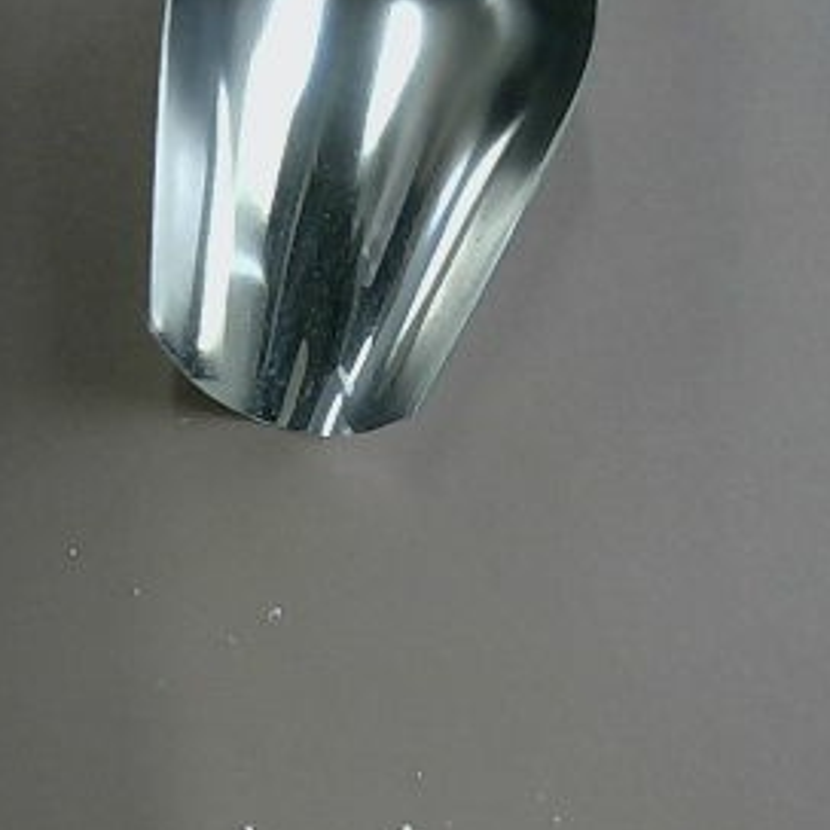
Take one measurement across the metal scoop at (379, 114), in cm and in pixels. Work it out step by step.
True span ~ 9.4 cm
Endpoints: (156, 99), (567, 127)
Span in pixels = sqrt((567 - 156)**2 + (127 - 99)**2) = 412 px
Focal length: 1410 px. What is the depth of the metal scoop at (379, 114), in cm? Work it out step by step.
Depth = focal length * true span / span in pixels = 1410 * 9.4 / 412 = 32.2 cm
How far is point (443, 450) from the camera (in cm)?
35.6
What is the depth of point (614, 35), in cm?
35.7
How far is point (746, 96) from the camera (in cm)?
35.7
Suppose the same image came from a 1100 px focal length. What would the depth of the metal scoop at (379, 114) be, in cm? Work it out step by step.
Depth = focal length * true span / span in pixels = 1100 * 9.4 / 412 = 25.1 cm
